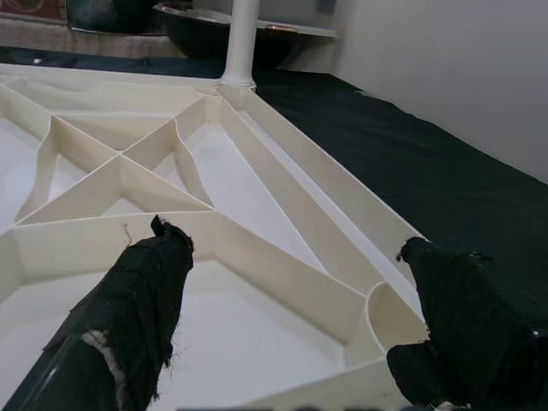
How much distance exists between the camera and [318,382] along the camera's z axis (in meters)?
0.132

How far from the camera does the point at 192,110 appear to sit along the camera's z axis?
390 mm

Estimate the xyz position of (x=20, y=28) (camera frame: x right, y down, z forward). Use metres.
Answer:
(-0.600, -0.413, 0.815)

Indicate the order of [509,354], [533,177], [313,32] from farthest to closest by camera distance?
1. [313,32]
2. [533,177]
3. [509,354]

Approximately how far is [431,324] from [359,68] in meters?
0.776

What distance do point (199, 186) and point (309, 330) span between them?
15.2cm

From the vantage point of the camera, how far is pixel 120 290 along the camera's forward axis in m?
0.067

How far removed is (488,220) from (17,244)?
37.6 centimetres

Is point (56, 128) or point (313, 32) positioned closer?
point (56, 128)

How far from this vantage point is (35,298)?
0.175m

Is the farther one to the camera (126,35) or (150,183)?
(126,35)

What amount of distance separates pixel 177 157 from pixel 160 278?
0.260 metres

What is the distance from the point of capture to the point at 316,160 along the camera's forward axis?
1.054 ft

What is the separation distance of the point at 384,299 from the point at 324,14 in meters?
0.752

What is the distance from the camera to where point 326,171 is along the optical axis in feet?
1.002

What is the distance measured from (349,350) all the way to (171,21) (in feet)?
2.559

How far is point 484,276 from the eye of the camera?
73mm

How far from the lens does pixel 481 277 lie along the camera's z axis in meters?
0.073

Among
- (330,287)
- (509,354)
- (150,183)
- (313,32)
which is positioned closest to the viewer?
(509,354)

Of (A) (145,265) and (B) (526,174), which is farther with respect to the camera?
(B) (526,174)

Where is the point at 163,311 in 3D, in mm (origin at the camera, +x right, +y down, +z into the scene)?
(-26, 23, 78)

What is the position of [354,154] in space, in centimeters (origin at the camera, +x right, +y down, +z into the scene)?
(9.1, -6.2, 42.4)

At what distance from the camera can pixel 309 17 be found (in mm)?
757
